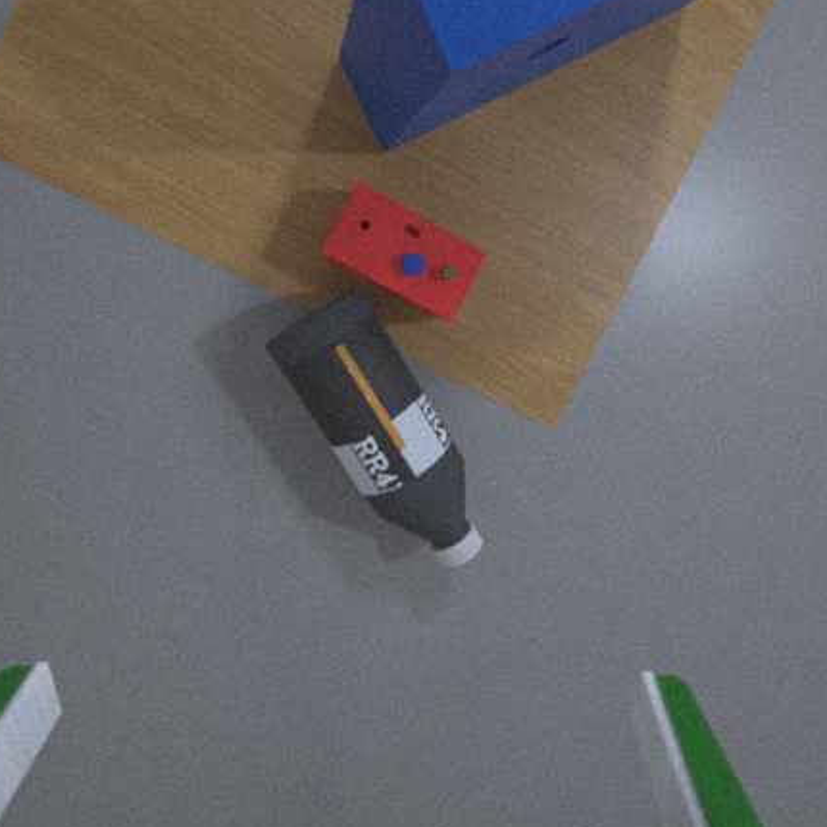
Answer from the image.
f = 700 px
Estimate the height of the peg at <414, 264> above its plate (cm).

0.7 centimetres

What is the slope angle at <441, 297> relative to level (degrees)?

0°

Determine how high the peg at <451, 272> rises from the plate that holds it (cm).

0.9 centimetres

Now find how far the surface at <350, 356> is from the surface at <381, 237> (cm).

7.0 centimetres

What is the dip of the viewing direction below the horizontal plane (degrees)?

75°

